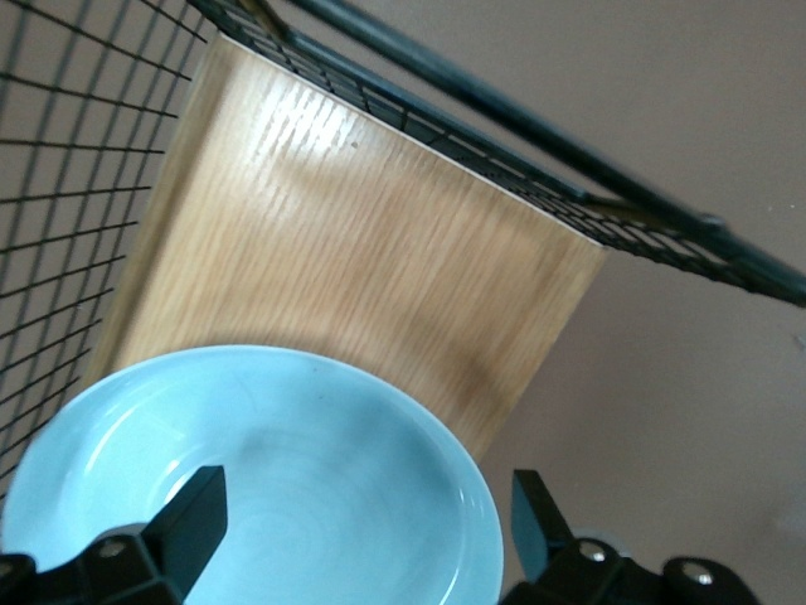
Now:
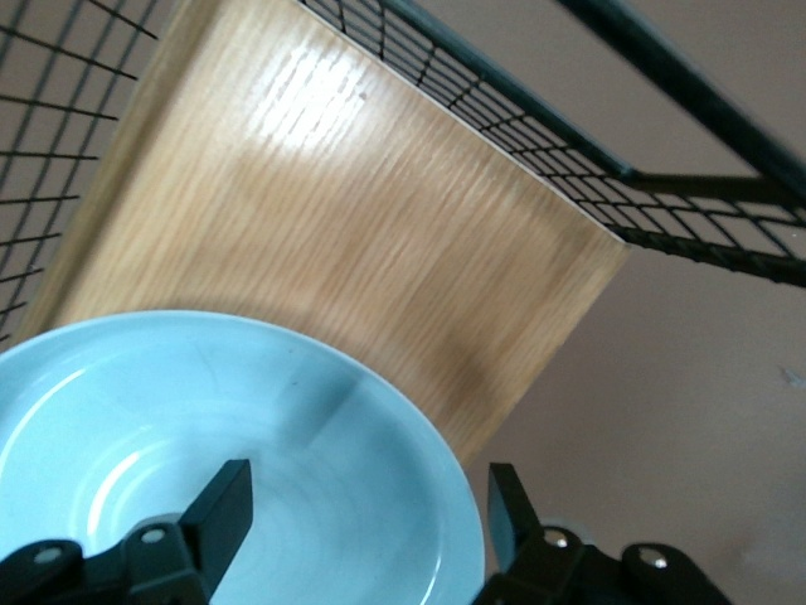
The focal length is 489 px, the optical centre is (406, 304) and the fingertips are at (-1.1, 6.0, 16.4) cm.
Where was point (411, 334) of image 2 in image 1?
[418, 344]
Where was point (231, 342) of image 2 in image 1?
[262, 367]
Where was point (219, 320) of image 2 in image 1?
[250, 350]
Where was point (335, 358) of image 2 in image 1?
[353, 374]
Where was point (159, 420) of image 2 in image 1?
[210, 438]
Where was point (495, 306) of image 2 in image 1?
[491, 314]
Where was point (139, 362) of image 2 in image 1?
[187, 391]
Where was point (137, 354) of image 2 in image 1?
[185, 385]
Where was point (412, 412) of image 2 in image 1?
[425, 414]
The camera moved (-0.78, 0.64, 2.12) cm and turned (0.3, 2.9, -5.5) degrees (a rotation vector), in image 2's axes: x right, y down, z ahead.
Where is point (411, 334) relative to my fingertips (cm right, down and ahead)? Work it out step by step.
Match in image 1: (418, 344)
Lens distortion: small
Without the rotation = (418, 344) rotated by (-0.3, -2.9, 5.5) degrees = (389, 346)
Shift in x = 389 - 411 = -22 px
Pixels from centre = 389 - 406 = -17 px
Depth = (focal length * move right - pixels from centre * move ahead) / shift = (489 * (-0.78) - (-17) * 2.12) / (-22) = (-381.42 - (-36.04)) / (-22) = -345.38 / (-22) = 15.7 cm
Right of the camera = (x - centre x) * depth / focal length = (411 - 406) * 15.7 / 489 = 0.2 cm
Down from the camera = (y - centre y) * depth / focal length = (334 - 304) * 15.7 / 489 = 1.0 cm
From the fingertips = (right, down, depth) - fingertips = (0.2, 1.0, 15.7) - (-1.1, 6.0, 16.4) = (1.3, -5.0, -0.7) cm
Between the fingers? no
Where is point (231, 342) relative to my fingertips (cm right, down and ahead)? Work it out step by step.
Match in image 1: (262, 367)
Lens distortion: small
Without the rotation = (262, 367) rotated by (-0.3, -2.9, 5.5) degrees = (229, 355)
Shift in y = 355 - 342 = 13 px
Pixels from centre = 355 - 304 = 51 px
Depth = (focal length * move down - pixels from centre * move ahead) / shift = (489 * 0.64 - 51 * 2.12) / 13 = (312.96 - 108.12) / 13 = 204.84 / 13 = 15.8 cm
Right of the camera = (x - centre x) * depth / focal length = (231 - 406) * 15.8 / 489 = -5.7 cm
Down from the camera = (y - centre y) * depth / focal length = (342 - 304) * 15.8 / 489 = 1.2 cm
From the fingertips = (right, down, depth) - fingertips = (-5.7, 1.2, 15.8) - (-1.1, 6.0, 16.4) = (-4.6, -4.8, -0.6) cm
Between the fingers? no
